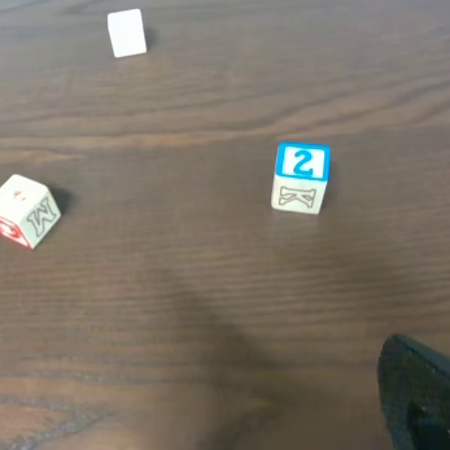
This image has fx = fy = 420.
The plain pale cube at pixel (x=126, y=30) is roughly 1.2 inches across.
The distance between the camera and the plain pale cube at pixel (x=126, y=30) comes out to 15.2 inches.
